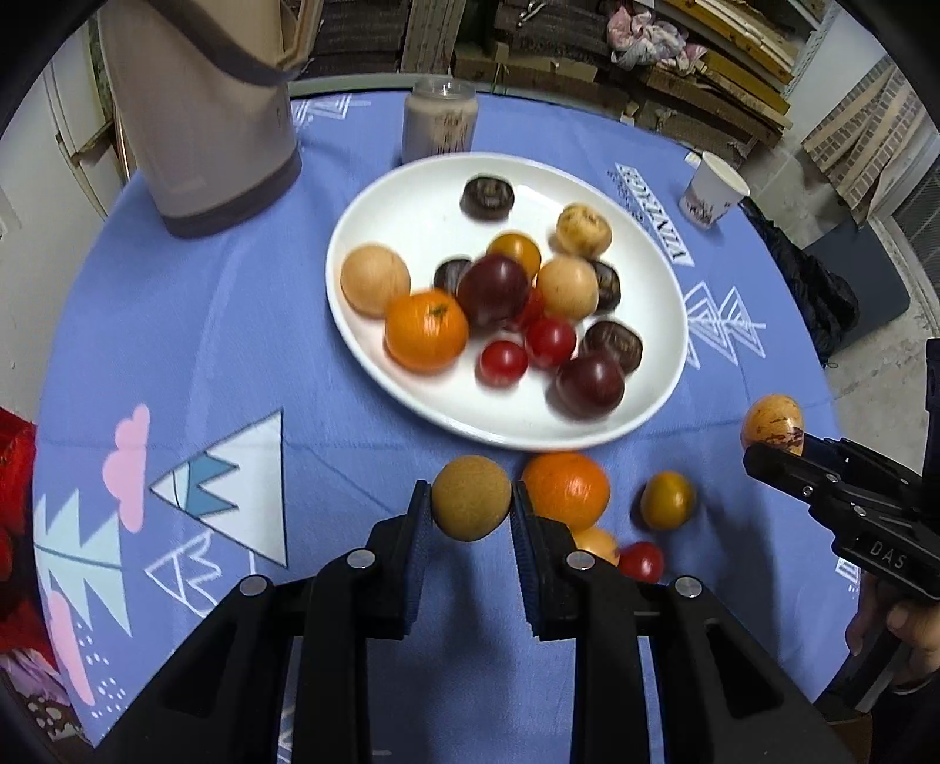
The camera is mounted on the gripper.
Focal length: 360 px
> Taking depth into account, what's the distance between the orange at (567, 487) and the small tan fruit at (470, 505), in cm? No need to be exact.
7 cm
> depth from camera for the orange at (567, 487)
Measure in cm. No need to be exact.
16 cm
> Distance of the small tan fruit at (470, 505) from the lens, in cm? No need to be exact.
11 cm
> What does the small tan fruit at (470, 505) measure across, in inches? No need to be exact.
1 in
